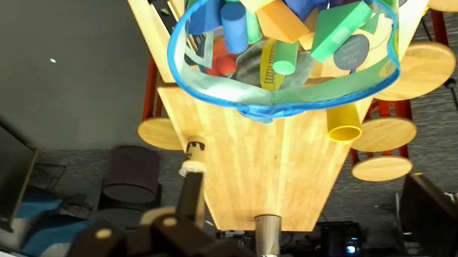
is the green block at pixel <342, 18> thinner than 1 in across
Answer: no
